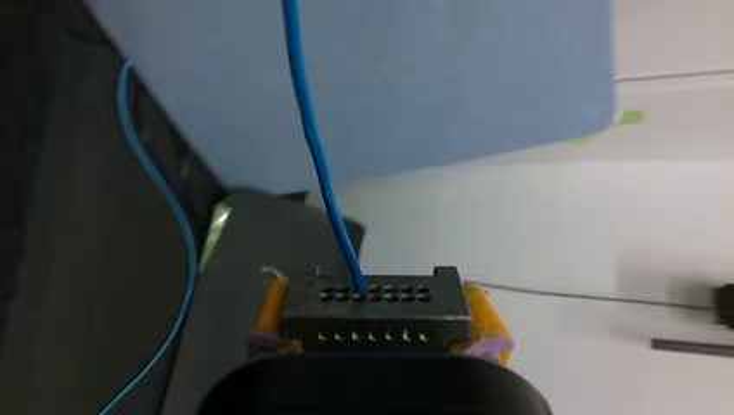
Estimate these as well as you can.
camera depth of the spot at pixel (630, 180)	92 cm
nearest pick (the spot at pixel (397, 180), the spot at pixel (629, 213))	the spot at pixel (629, 213)
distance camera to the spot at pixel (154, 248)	81 cm
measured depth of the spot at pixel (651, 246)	89 cm
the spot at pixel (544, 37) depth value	68 cm
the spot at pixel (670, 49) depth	69 cm
